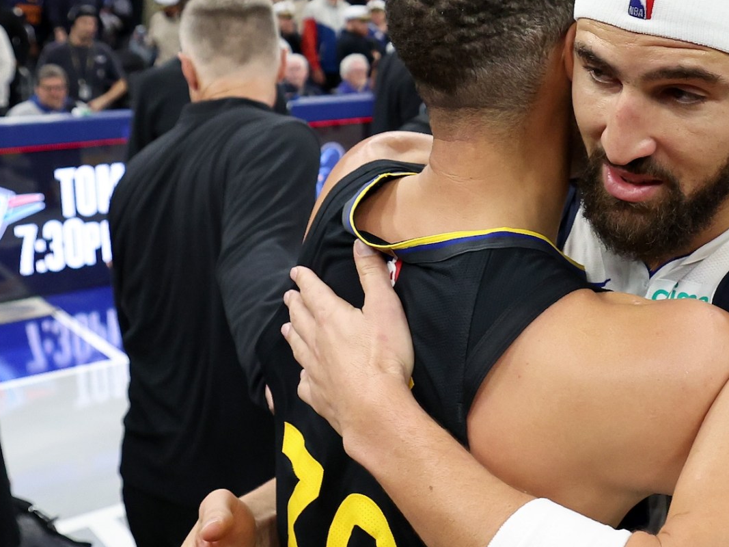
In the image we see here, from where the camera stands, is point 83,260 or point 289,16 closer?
point 83,260

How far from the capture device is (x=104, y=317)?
7.97 m

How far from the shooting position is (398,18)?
154cm

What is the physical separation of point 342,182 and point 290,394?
0.34m

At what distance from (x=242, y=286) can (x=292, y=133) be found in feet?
2.06

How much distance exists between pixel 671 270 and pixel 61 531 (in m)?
3.51

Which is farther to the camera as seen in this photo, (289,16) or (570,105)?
(289,16)

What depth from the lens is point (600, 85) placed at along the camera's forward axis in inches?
63.9

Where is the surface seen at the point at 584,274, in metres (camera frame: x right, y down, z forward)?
(0.28, 0.00, 1.43)

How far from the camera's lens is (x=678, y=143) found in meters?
1.65

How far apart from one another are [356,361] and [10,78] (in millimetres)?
9547

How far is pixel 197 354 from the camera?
2981 millimetres

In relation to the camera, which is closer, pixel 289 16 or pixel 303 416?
pixel 303 416

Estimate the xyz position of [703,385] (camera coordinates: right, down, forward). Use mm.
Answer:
(394, 129, 1277)

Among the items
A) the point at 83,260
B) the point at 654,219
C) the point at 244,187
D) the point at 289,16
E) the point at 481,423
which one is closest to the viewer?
the point at 481,423

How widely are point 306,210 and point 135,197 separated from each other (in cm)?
58

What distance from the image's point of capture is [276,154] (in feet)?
9.53

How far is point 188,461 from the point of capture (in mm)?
2928

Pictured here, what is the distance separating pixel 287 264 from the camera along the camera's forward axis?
2.50m

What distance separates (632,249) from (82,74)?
9162 millimetres

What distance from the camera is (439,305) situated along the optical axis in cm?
146

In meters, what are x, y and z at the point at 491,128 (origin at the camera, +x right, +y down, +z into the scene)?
(0.17, -0.19, 1.53)

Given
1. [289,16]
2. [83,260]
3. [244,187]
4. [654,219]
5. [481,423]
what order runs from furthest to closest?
[289,16], [83,260], [244,187], [654,219], [481,423]
